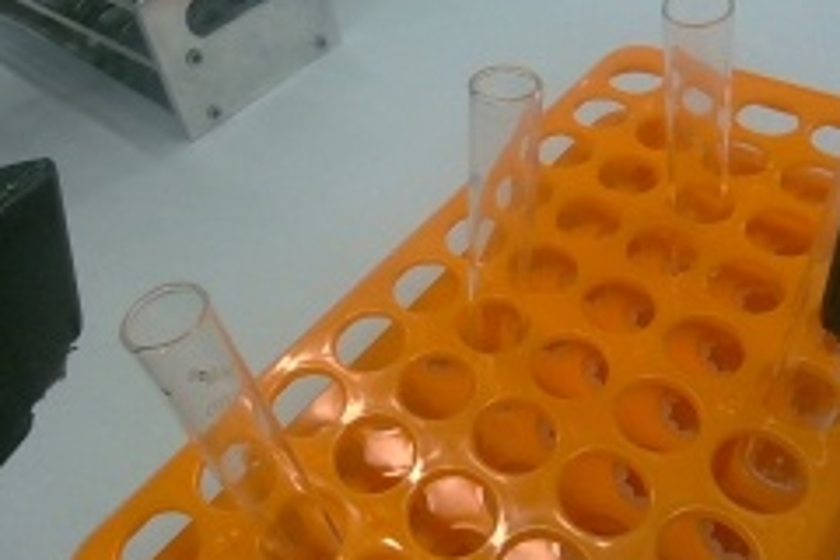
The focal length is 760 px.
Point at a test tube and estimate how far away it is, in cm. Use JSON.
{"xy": [176, 337], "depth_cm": 11.6}
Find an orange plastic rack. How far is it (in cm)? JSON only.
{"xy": [523, 453], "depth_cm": 17.1}
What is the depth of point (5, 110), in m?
0.41
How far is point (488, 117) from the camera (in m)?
0.15
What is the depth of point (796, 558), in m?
0.14
